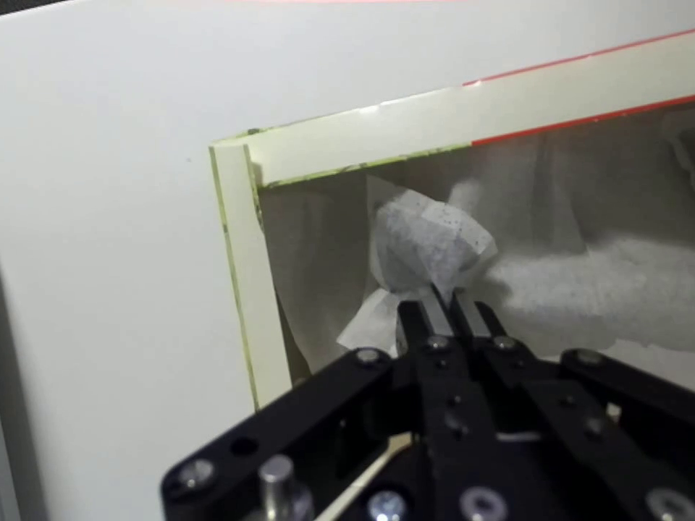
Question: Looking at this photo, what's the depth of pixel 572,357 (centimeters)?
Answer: 12.3 centimetres

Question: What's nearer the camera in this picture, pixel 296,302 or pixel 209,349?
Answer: pixel 296,302

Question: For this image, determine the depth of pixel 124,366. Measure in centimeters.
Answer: 35.6 centimetres

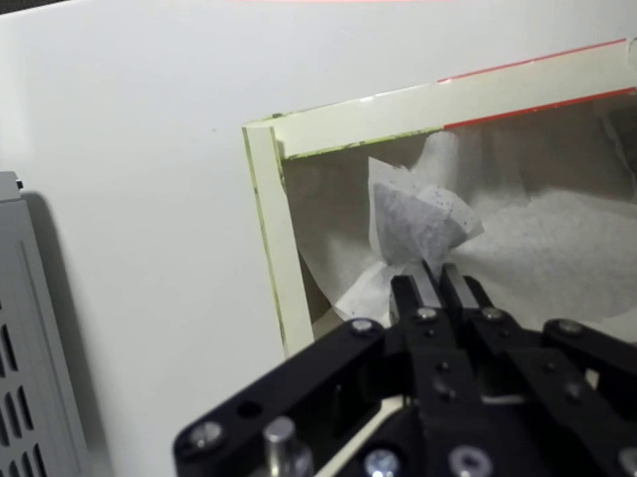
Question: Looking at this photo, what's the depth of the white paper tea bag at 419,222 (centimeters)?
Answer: 16.0 centimetres

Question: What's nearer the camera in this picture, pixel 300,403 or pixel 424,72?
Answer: pixel 300,403

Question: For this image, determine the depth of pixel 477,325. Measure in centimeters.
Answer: 12.1 centimetres

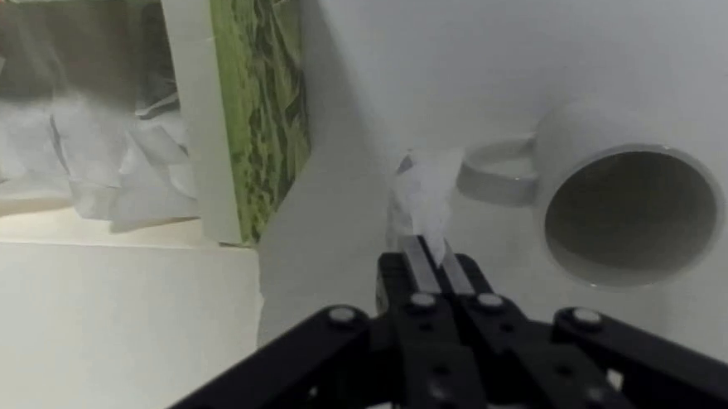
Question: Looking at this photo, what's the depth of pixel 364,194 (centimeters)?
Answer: 39.6 centimetres

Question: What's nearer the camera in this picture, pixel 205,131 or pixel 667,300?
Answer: pixel 205,131

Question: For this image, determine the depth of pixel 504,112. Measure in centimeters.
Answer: 35.9 centimetres

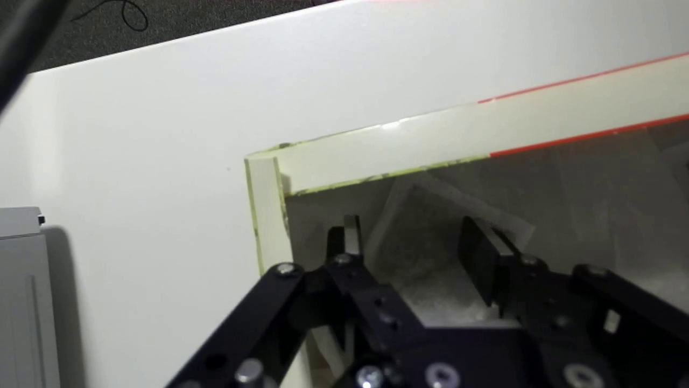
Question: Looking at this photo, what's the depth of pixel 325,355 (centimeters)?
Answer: 17.3 centimetres

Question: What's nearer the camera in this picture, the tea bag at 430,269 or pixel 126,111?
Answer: the tea bag at 430,269

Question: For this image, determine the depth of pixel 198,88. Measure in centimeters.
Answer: 30.0 centimetres

